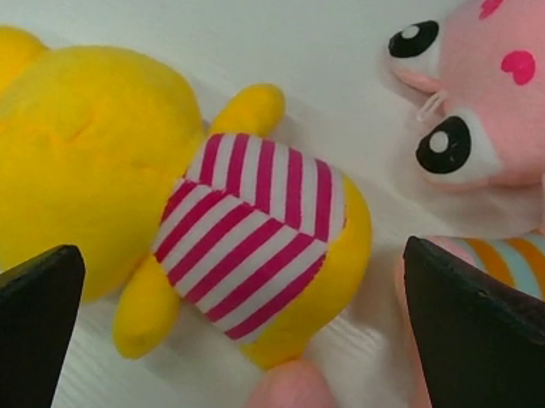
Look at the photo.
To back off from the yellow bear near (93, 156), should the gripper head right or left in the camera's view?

right

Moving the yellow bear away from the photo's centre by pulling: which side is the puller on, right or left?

left

